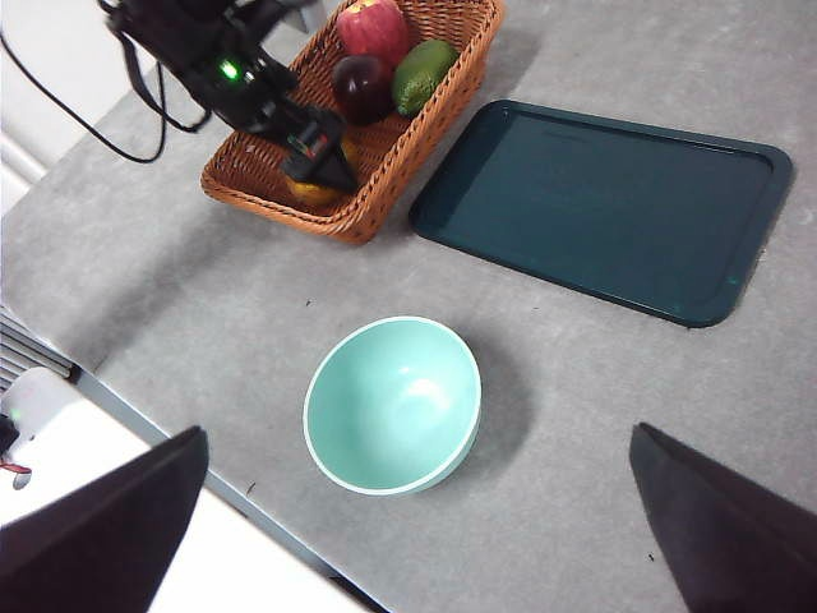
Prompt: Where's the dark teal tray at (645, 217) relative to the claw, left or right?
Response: Right.

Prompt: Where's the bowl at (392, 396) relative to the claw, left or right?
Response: Left.

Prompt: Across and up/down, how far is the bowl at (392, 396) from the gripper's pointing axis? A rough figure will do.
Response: Left 2 cm, then down 14 cm.

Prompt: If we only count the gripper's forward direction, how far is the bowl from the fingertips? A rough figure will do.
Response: Around 26 cm.

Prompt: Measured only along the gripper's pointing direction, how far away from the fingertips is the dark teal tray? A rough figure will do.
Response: Around 33 cm.

